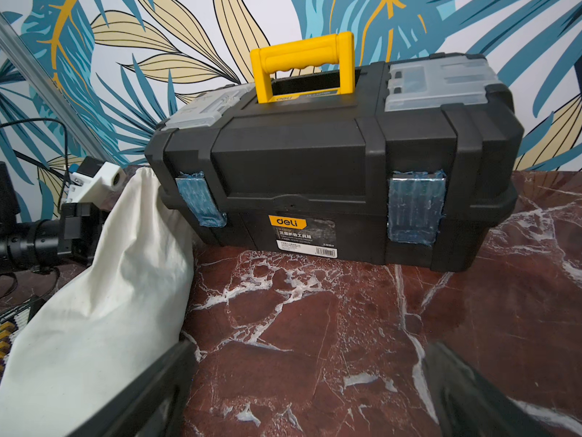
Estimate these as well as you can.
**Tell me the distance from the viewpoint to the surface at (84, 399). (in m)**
0.233 m

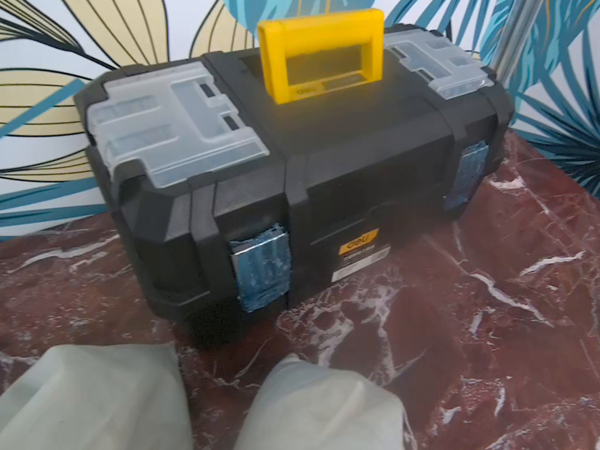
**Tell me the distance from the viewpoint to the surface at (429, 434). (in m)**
0.316 m

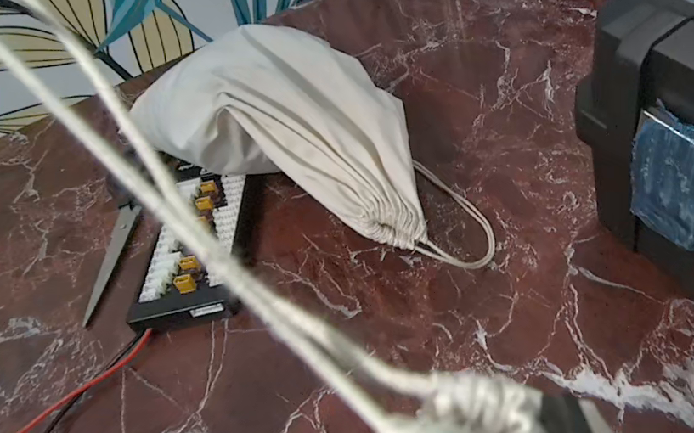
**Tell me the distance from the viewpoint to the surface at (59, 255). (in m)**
0.547 m

